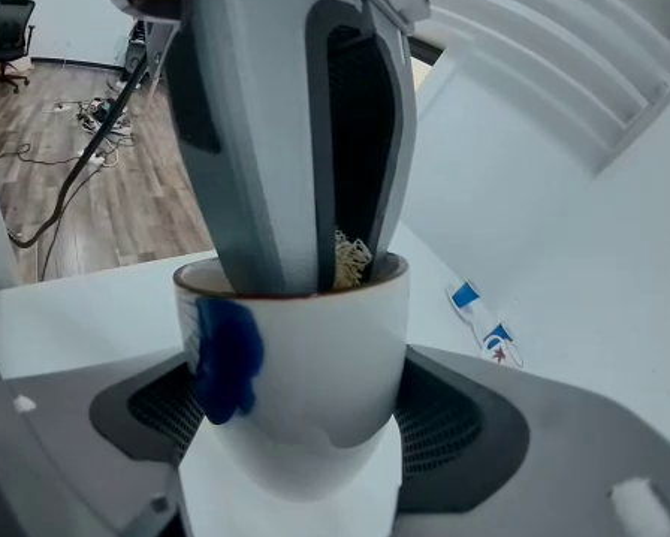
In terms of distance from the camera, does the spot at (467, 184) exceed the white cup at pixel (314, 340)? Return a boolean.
True

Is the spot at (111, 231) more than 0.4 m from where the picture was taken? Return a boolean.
True

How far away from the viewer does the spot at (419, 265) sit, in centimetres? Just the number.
77.8

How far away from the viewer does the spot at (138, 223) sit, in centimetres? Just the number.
101.0

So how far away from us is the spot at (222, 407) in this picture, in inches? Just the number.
2.6

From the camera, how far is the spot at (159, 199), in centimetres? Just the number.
119.7

